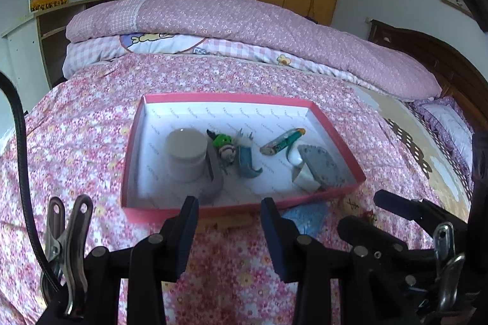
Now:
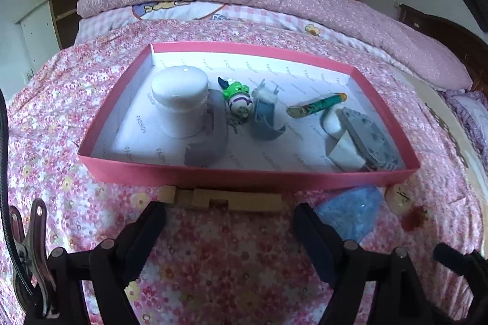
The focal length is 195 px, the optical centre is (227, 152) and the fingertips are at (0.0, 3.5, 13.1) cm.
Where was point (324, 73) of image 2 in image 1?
[287, 109]
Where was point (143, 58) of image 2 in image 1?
[141, 108]
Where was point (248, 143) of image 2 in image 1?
[235, 180]
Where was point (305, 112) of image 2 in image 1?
[274, 151]
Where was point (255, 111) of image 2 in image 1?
[238, 155]
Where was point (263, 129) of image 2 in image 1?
[246, 170]
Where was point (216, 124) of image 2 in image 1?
[214, 172]
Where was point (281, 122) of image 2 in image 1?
[257, 161]
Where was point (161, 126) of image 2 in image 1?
[169, 172]
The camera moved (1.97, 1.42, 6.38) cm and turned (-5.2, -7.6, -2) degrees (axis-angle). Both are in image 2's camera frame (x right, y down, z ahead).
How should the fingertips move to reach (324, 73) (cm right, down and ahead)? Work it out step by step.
In image 1: (287, 109)
Lens distortion: too large to triangulate
Estimated depth ≈ 22.8 cm
Right of the camera ≈ 13.3 cm
Down from the camera ≈ -10.8 cm
Offset = (right, down, depth) - fingertips = (13.3, -10.8, 22.8) - (0.0, 3.5, 13.1) = (13.3, -14.3, 9.7) cm
Would closing now pinch that exact spot? no
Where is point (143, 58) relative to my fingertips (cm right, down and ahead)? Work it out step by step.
In image 1: (141, 108)
Lens distortion: too large to triangulate
Estimated depth ≈ 18.4 cm
Right of the camera ≈ -9.4 cm
Down from the camera ≈ -10.4 cm
Offset = (right, down, depth) - fingertips = (-9.4, -10.4, 18.4) - (0.0, 3.5, 13.1) = (-9.4, -13.9, 5.3) cm
Would closing now pinch that exact spot? no
